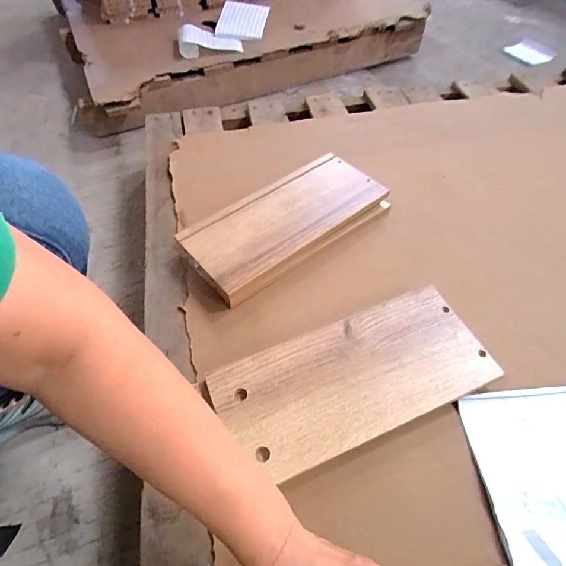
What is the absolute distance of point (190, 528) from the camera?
351 millimetres

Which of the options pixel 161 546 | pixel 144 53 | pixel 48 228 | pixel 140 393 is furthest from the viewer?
pixel 144 53

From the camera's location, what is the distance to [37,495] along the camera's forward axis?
48.2 centimetres

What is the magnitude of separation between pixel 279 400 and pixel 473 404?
0.678ft

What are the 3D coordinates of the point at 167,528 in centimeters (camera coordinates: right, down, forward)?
(-10.7, 22.8, 35.3)

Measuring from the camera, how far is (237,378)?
0.41m

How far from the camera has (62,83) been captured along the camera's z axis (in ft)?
3.94

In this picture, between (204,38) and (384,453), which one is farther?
(204,38)

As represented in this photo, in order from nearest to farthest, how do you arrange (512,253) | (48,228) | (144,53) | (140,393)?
(140,393)
(48,228)
(512,253)
(144,53)

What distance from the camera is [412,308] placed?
45.7 centimetres

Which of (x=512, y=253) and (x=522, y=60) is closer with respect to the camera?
(x=512, y=253)

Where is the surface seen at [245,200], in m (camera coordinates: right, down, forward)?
(-0.055, -0.122, 0.564)

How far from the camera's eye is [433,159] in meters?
0.68

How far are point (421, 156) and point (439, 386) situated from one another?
1.457 ft

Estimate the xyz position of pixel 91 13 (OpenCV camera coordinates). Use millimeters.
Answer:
(-607, -853, 1202)

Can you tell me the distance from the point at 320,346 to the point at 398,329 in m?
0.10

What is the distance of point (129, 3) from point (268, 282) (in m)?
1.16

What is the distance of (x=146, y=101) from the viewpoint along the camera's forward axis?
989 millimetres

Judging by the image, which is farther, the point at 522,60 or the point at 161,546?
the point at 522,60

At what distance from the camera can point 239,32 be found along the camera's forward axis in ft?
3.79

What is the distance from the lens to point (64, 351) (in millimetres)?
222

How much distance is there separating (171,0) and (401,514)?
1.42 meters

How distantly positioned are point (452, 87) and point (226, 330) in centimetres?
76.6
